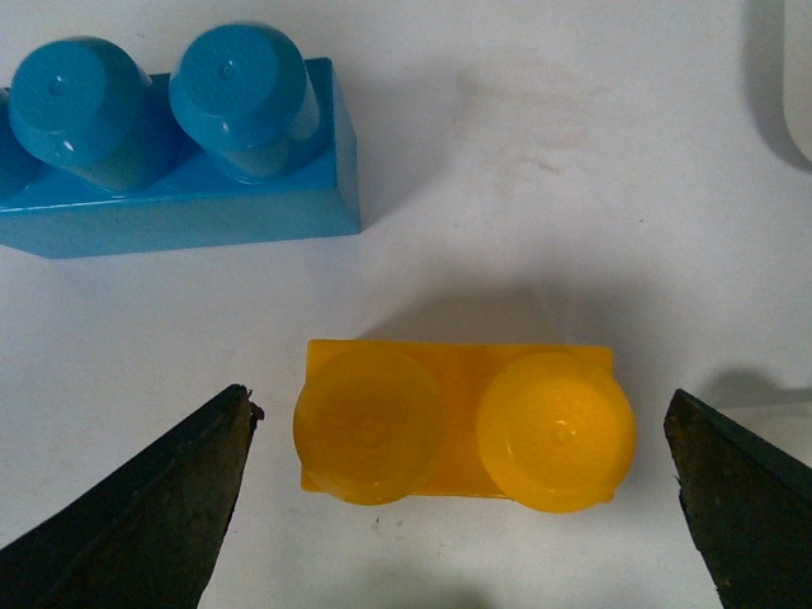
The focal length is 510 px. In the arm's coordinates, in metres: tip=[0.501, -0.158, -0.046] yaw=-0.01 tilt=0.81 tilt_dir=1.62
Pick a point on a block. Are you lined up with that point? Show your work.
Block: pixel (525, 424)
Spot straight below the gripper: (456, 403)
Gap right in the picture ≈ 0.011 m
Gap up in the picture ≈ -0.005 m
Picture right, in the arm's axes = (cos(yaw), sin(yaw)) = (cos(-0.01), sin(-0.01)) = (1.000, -0.010)
Picture up, in the arm's axes = (-sin(yaw), cos(yaw)) = (0.010, 1.000)
Move = gap right * picture right + gap up * picture up = 0.011 * (1.000, -0.010) + (-0.005) * (0.010, 1.000) = (0.011, -0.005) m
Goal = tip + move = (0.501, -0.158) + (0.011, -0.005) = (0.512, -0.163) m
Length of the move = sqrt(0.011^2 + (-0.005)^2) = 0.012 m
Lined up (within 0.02 m)? 0.012 < 0.02, so yes
